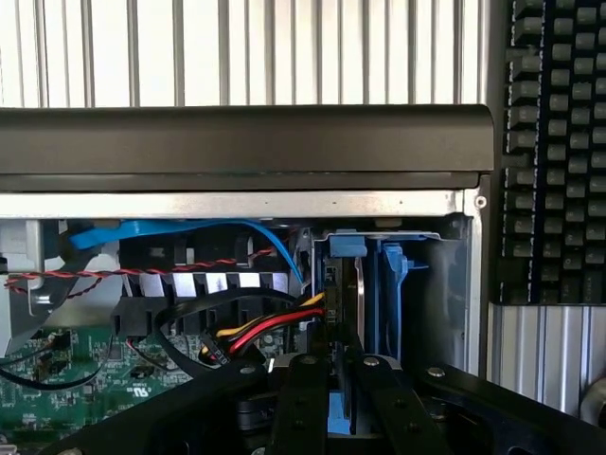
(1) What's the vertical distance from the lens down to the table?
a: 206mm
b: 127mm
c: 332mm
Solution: c
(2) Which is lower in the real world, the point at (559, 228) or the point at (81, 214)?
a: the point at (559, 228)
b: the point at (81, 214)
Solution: a
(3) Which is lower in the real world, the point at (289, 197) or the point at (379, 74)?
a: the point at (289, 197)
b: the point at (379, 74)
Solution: b
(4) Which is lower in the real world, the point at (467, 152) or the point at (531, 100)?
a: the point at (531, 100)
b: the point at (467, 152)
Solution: a
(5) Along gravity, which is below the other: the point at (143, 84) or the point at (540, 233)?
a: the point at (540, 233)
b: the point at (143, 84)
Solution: b
